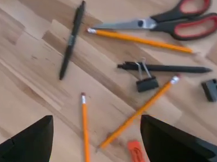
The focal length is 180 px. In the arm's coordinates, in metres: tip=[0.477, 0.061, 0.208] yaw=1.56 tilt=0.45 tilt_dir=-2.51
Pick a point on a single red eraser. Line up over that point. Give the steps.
Single red eraser: at (136, 154)
Going straight down, the gripper lands at: (123, 100)
Gap right in the image ≈ 0.023 m
Gap up in the image ≈ -0.089 m
Image right, in the arm's axes = (cos(yaw), sin(yaw)) = (cos(1.56), sin(1.56)) = (0.011, 1.000)
Image up, in the arm's axes = (-sin(yaw), cos(yaw)) = (-1.000, 0.011)
Move = gap right × image right + gap up × image up = 0.023 × (0.011, 1.000) + (-0.089) × (-1.000, 0.011) = (0.089, 0.022) m
New position = tip + move = (0.477, 0.061) + (0.089, 0.022) = (0.566, 0.083) m
Length of the move = √(0.089² + 0.022²) = 0.092 m
Lined up before moving (within 0.02 m)? 0.092 ≥ 0.02, so no
